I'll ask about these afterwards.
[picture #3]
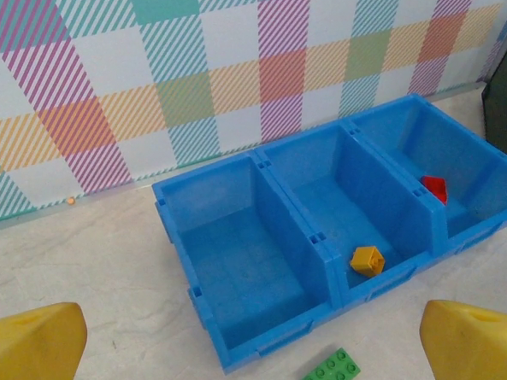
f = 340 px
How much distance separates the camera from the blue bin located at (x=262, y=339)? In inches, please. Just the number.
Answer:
14.4
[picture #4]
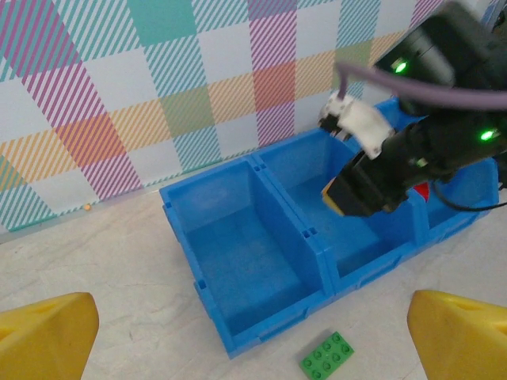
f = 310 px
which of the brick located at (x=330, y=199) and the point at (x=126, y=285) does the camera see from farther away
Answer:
point at (x=126, y=285)
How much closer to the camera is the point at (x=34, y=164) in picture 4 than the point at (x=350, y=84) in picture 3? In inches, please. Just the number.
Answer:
5.8
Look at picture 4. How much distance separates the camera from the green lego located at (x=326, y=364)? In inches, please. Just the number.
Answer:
14.9
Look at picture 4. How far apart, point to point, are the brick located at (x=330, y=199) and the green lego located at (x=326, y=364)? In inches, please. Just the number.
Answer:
8.0
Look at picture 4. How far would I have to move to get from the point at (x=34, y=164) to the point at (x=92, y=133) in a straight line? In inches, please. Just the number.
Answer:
4.4
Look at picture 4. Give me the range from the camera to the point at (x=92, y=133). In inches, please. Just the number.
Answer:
20.5
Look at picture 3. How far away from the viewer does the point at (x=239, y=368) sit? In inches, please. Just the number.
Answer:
14.6
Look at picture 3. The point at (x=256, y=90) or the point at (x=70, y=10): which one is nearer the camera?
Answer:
point at (x=70, y=10)
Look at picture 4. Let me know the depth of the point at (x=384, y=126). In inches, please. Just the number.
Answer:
13.0
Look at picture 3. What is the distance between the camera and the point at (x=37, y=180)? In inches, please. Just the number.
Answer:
21.6
